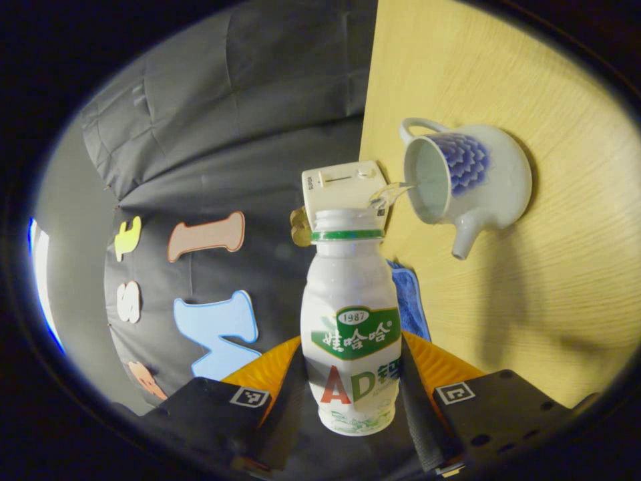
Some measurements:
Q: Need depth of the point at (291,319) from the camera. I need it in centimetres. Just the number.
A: 60.0
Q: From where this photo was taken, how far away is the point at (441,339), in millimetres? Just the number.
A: 276
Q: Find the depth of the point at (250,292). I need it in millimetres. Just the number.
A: 638
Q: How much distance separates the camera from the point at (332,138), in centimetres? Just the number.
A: 91.5
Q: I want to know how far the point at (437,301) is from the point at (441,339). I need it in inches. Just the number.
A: 3.0
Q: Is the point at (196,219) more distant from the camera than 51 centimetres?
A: Yes.
